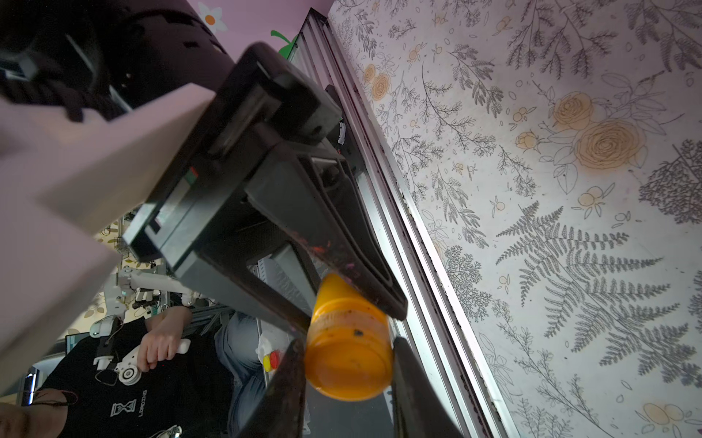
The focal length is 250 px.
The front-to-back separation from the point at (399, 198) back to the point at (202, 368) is 42.6 centimeters.
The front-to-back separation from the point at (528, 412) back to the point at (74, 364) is 41.3 centimeters.
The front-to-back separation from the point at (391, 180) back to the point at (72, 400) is 22.7 centimeters.
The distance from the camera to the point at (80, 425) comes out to 59.2 centimeters.
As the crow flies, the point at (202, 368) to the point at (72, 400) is 28.5 centimeters.
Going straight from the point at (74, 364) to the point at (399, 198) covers 94.3 centimeters.
